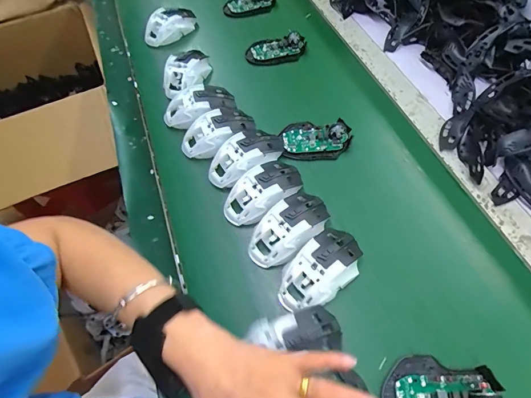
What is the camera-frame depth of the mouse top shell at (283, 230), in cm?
42.8
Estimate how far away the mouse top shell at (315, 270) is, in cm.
40.3
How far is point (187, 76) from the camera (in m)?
0.587
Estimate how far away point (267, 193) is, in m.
0.442
